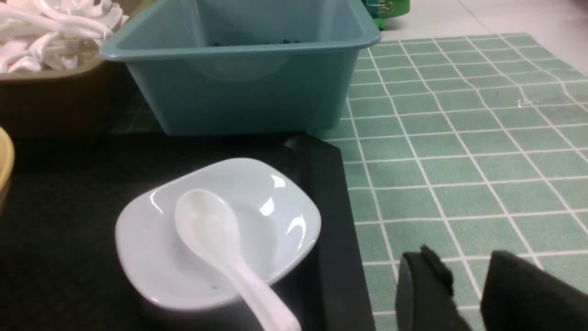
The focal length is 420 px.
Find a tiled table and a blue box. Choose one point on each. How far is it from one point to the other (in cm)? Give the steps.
Tiled table: at (459, 151), depth ≈ 40.2 cm
Blue box: at (239, 96), depth ≈ 36.8 cm
Gap in the image plane ≈ 21.2 cm
Depth gap = 40.2 - 36.8 = 3.4 cm
Total distance = √(gap in the image plane² + depth gap²) = √(21.2² + 3.4²) = 21.5 cm
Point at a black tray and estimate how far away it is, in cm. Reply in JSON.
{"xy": [330, 206], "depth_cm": 29.9}
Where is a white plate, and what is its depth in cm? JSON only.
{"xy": [156, 257], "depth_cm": 28.2}
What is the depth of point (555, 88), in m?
0.494
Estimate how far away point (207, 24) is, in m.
0.589
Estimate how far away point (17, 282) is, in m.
0.290
